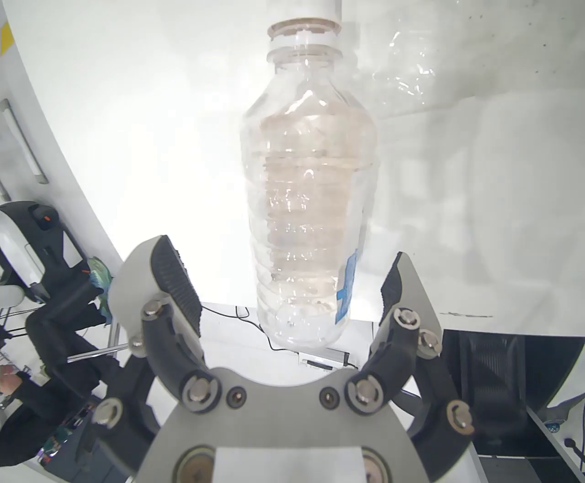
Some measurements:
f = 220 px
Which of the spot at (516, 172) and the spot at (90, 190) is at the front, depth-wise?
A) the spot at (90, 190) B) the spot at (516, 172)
B) the spot at (516, 172)
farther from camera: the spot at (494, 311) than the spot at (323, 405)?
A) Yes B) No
A) Yes
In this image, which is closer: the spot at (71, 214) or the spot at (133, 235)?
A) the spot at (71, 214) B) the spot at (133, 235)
B) the spot at (133, 235)
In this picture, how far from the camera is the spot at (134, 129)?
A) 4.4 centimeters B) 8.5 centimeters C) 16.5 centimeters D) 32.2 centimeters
C) 16.5 centimeters
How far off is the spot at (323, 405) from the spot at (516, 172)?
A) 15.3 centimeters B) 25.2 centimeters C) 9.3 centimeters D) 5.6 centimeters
A) 15.3 centimeters
